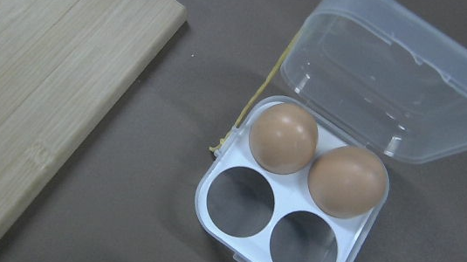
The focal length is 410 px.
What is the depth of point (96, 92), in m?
0.273
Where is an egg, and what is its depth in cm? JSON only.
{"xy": [284, 133], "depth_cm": 24.0}
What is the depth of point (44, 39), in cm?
27.9
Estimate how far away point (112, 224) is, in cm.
26.3
